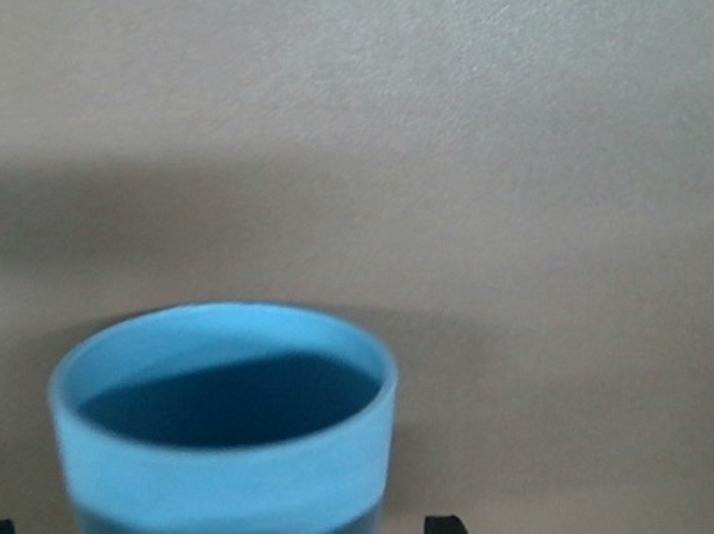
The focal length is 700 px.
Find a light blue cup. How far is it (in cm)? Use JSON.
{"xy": [225, 427], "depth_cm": 20.5}
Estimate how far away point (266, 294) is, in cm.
19.4
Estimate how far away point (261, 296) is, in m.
0.194
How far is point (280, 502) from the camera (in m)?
0.150
